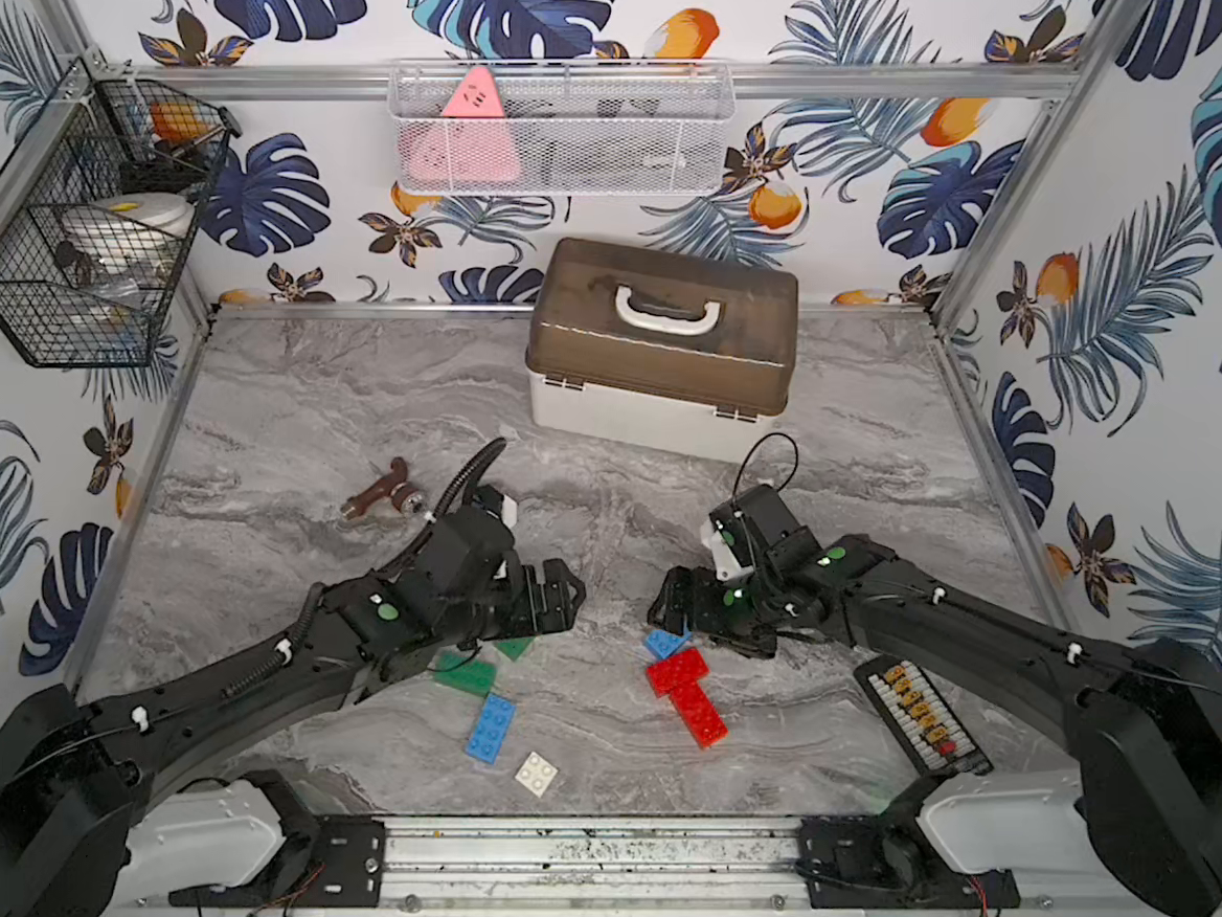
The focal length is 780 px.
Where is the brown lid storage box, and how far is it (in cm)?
(652, 348), 91.5 cm
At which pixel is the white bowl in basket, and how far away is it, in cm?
(172, 211), 85.1 cm
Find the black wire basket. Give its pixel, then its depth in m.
(78, 256), 0.836 m
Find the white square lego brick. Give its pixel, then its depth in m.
(537, 774), 0.801 m
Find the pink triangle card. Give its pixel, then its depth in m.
(462, 144), 0.883 m
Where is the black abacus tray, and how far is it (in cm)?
(902, 690), 85.0 cm
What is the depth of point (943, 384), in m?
1.170
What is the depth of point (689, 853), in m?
0.769
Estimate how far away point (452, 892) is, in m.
0.751
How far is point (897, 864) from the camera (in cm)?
67.4
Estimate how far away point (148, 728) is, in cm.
45.5
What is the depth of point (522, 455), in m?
1.074
